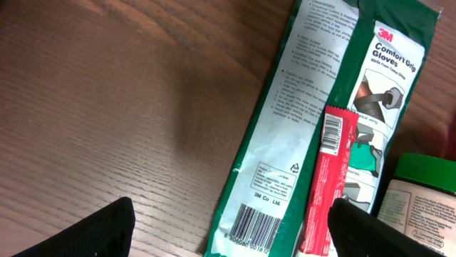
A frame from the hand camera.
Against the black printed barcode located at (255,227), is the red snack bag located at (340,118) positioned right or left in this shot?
right

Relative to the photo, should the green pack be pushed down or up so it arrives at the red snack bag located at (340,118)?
down

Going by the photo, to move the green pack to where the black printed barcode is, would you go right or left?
left

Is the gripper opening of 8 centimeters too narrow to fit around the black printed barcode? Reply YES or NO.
NO

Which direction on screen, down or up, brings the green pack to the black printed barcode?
down

